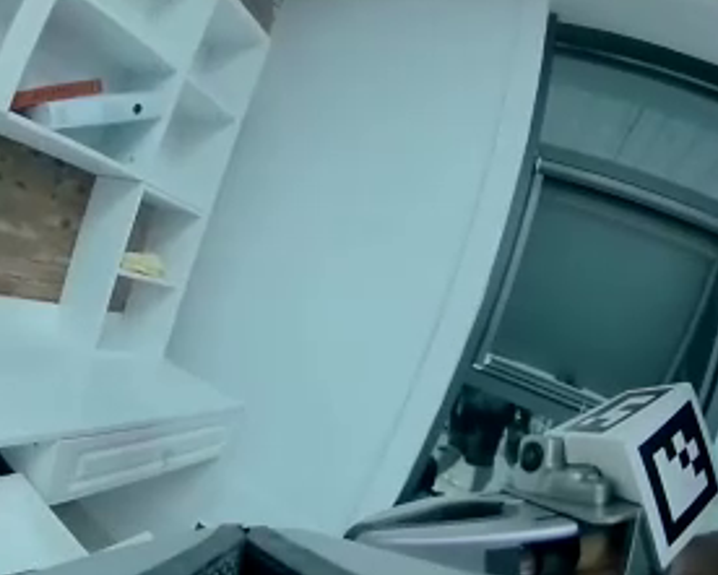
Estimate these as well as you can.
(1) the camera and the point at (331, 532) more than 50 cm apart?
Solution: Yes.
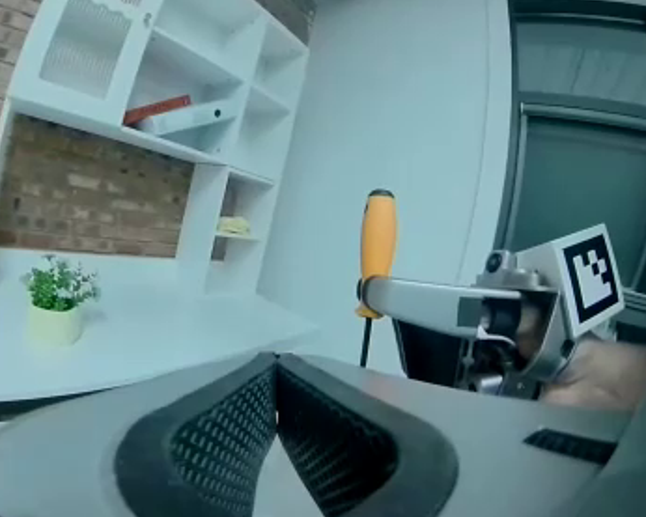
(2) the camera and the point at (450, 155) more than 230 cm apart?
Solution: No.
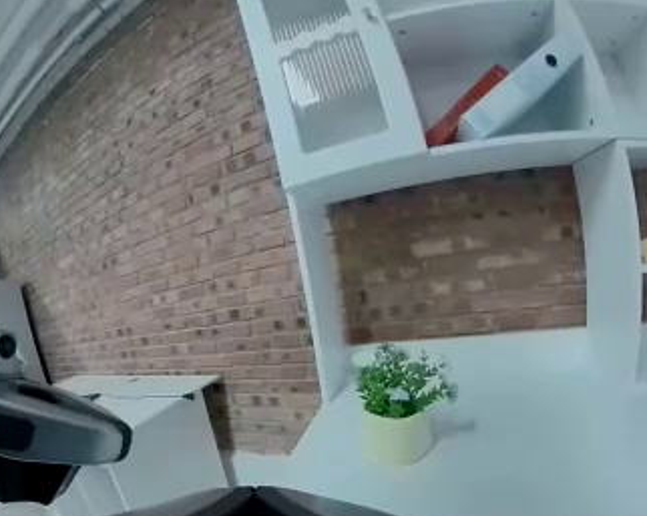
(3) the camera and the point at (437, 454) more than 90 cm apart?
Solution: No.
